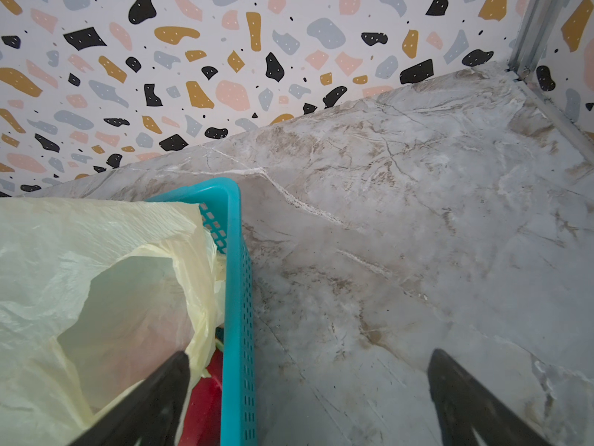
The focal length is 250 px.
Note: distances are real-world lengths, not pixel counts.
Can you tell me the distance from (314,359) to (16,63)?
62.1cm

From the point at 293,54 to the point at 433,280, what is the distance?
1.260 feet

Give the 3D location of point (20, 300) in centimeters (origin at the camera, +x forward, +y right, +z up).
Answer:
(16.8, -17.6, -4.6)

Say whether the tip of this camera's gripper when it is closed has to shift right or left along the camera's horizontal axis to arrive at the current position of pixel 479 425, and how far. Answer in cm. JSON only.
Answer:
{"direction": "right", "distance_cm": 4.6}

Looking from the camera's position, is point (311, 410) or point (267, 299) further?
point (267, 299)

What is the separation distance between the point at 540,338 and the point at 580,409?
0.152 ft

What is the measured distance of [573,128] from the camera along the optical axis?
328 millimetres

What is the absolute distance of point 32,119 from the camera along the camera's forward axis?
19.61 inches

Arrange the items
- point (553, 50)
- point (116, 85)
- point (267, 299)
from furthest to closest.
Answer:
1. point (116, 85)
2. point (553, 50)
3. point (267, 299)

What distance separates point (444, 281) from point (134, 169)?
596mm

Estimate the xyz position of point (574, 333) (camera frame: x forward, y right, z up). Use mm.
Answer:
(197, 233, -86)

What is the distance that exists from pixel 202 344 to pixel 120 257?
0.290ft

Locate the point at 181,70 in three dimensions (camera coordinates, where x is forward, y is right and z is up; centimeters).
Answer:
(43.3, -19.5, 24.3)

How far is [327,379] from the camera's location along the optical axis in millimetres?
236

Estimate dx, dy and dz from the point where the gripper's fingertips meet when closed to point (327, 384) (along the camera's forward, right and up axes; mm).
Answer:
(139, 26, -92)

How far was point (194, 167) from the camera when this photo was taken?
48.3 centimetres

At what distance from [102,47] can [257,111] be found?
0.250 m

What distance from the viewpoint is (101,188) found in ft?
1.764

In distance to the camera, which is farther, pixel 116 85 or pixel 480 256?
pixel 116 85

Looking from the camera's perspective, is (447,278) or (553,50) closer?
(447,278)

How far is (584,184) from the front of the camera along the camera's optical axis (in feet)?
0.829

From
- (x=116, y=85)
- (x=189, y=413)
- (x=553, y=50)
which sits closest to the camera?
(x=189, y=413)

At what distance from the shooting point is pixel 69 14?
37.4cm

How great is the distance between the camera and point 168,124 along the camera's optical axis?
1.681 feet

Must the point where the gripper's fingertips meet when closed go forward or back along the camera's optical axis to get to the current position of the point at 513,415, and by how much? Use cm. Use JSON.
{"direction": "back", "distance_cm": 3.4}

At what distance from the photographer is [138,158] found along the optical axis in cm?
57.3

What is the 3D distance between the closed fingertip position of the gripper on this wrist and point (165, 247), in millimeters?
125
